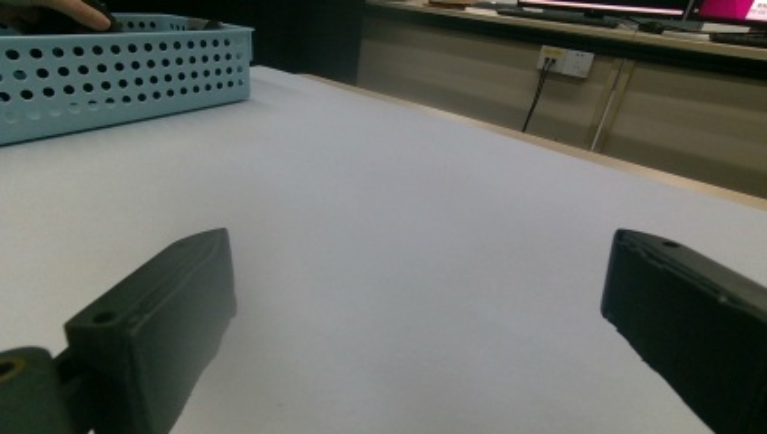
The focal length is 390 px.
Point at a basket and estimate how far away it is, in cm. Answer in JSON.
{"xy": [84, 82], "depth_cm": 34.8}
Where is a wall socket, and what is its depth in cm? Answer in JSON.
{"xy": [574, 62], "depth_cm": 128.9}
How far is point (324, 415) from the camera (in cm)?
15.4
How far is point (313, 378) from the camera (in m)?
0.167
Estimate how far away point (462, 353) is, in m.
0.186
